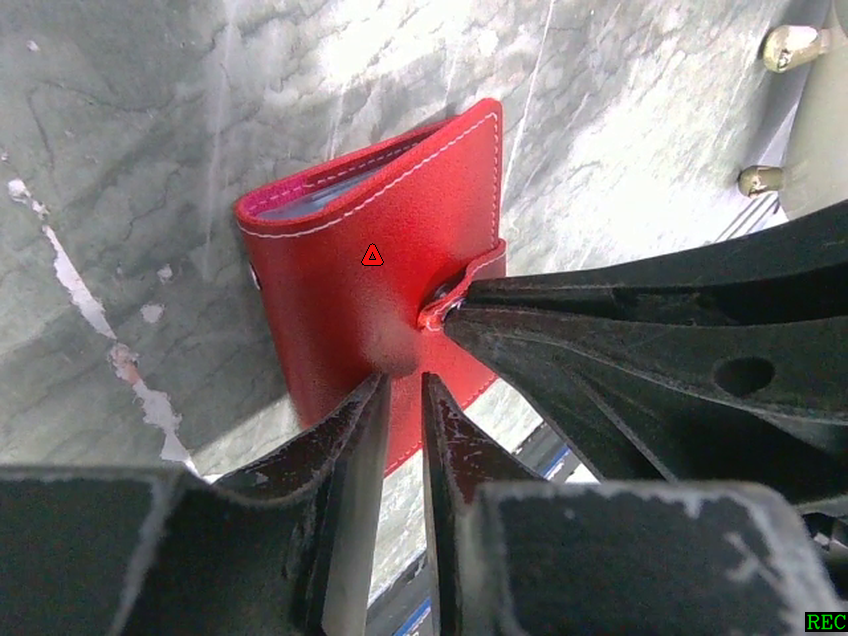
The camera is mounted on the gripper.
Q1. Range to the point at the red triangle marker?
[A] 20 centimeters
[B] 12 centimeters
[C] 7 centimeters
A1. B

